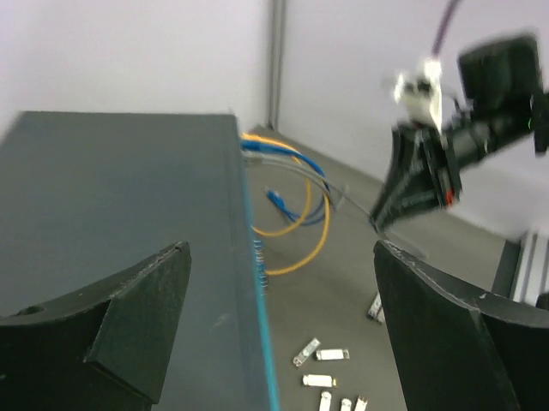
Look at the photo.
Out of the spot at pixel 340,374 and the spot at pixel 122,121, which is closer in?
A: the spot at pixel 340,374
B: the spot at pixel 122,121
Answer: B
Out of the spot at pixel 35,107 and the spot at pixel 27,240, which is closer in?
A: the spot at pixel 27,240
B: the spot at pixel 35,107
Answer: A
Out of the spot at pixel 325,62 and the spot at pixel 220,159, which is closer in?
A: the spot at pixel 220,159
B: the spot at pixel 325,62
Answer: A
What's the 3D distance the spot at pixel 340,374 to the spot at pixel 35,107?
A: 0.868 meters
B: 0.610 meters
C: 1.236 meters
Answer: B
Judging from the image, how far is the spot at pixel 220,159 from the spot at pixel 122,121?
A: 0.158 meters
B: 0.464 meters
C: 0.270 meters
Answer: A
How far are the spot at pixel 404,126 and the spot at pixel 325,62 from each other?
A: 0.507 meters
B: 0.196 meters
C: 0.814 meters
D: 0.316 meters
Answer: A
